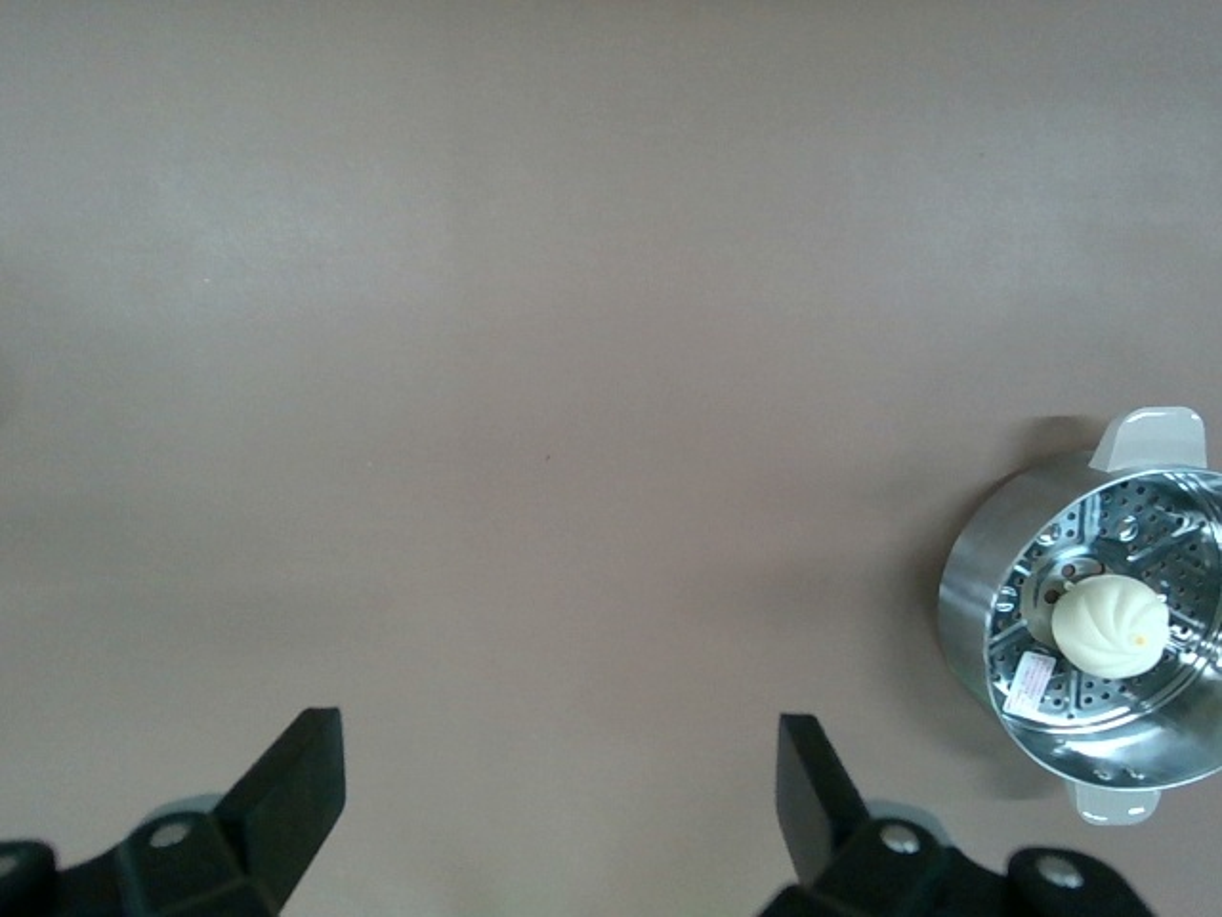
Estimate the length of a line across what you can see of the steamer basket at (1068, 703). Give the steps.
Actual size: about 27.5 cm
Edges: (1080, 453), (1080, 814)
Apparent size = 814 - 453 = 361 px
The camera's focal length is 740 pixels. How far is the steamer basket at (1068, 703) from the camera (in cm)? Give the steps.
Depth = focal length * actual size / apparent size = 740 * 27.5 / 361 = 56.4 cm
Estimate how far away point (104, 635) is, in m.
0.58
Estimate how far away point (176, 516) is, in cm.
56.4
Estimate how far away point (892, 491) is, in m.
0.57
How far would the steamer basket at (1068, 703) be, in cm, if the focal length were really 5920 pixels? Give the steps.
Depth = focal length * actual size / apparent size = 5920 * 27.5 / 361 = 451.0 cm
